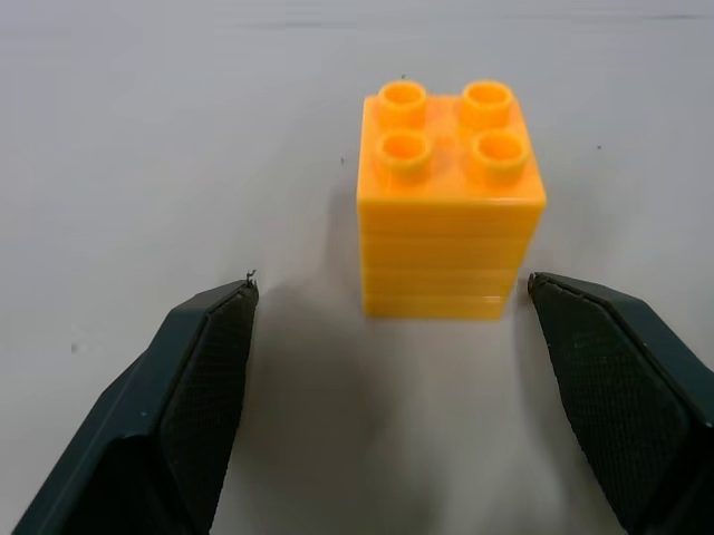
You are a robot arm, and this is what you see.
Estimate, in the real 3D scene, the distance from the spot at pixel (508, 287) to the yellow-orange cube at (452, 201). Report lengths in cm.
About 2.5 centimeters apart.
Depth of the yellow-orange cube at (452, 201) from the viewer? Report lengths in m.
Looks like 0.074 meters.
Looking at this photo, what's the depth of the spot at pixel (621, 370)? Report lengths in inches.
Estimated at 2.6 inches.
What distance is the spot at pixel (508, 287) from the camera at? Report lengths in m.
The depth is 0.088 meters.
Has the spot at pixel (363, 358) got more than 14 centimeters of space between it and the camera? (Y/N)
N.
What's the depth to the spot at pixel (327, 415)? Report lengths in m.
0.088 meters, roughly.
